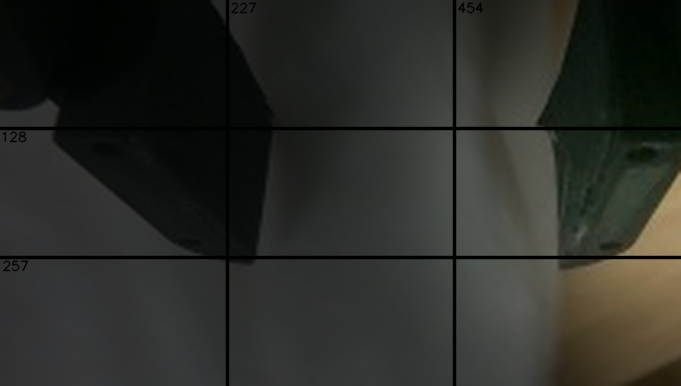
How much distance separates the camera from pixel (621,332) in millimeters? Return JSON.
{"answer_mm": 155}
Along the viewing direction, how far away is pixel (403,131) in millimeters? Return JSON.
{"answer_mm": 127}
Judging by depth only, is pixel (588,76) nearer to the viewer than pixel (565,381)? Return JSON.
{"answer": true}
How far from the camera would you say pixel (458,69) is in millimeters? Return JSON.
{"answer_mm": 117}
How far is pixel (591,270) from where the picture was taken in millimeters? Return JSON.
{"answer_mm": 149}
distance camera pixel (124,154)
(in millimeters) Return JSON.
{"answer_mm": 79}
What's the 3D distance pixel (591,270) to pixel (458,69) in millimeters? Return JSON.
{"answer_mm": 61}
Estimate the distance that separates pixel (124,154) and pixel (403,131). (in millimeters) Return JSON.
{"answer_mm": 59}
